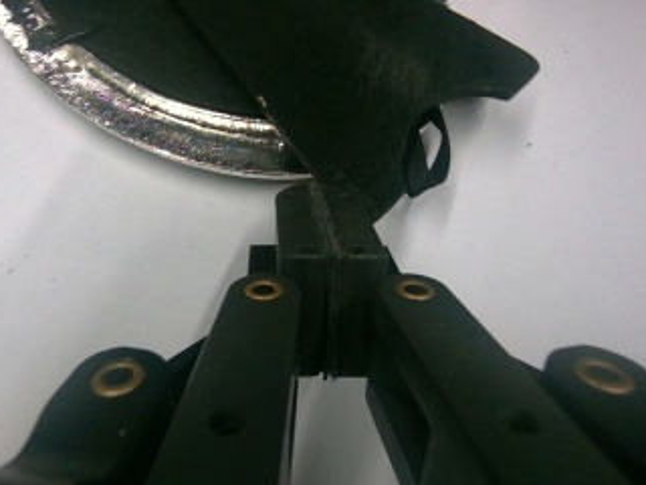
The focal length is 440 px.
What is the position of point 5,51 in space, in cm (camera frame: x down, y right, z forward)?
(-5.9, -9.8, 12.7)

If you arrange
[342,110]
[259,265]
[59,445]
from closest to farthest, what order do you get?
1. [59,445]
2. [259,265]
3. [342,110]

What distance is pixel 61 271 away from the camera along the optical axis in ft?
0.340

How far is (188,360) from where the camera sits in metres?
0.066

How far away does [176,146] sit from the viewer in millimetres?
107

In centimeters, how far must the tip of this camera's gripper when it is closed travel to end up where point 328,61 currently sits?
4.4

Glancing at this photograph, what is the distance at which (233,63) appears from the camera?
0.114 metres

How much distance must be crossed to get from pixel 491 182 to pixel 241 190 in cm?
7.0

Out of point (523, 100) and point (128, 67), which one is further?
point (523, 100)

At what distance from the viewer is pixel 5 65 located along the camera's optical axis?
12.5cm

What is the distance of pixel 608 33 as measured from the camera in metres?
0.155

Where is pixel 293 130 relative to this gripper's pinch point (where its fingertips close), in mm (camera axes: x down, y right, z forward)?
(-23, -3, 0)

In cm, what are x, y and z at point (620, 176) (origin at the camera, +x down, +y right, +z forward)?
(-1.9, 8.5, 13.2)

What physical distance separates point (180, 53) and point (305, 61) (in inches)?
1.37

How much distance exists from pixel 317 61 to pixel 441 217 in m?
0.053

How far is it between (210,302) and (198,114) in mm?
47

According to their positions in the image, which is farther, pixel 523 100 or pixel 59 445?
pixel 523 100

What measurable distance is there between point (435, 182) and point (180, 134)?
2.68 inches

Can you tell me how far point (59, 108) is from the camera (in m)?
0.121

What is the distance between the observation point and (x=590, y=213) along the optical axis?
0.415 feet

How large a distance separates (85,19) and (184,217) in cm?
6.3

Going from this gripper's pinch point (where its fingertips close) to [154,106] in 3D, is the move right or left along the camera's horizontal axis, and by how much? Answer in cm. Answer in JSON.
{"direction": "left", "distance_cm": 3.8}

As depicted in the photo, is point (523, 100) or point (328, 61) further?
point (523, 100)

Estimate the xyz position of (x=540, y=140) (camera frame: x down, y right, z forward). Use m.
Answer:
(-0.030, 0.064, 0.134)

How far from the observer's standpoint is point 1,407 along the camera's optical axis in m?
0.091

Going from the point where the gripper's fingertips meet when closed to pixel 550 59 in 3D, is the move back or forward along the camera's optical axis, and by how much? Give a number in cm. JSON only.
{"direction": "forward", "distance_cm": 4.0}

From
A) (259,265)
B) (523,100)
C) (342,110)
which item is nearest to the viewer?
(259,265)
